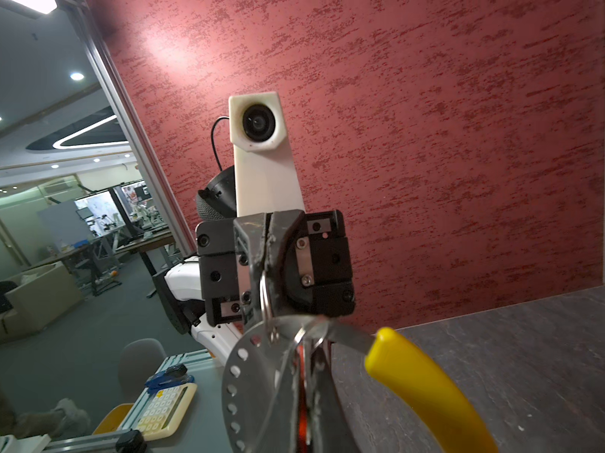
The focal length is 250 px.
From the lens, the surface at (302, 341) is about 8.4 centimetres away.
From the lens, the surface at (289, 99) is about 57.5 centimetres away.
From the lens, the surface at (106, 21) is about 55.7 centimetres away.
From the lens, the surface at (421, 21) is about 50.7 centimetres away.
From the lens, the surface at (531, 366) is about 49.9 centimetres away.
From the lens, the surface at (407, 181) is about 61.0 centimetres away.
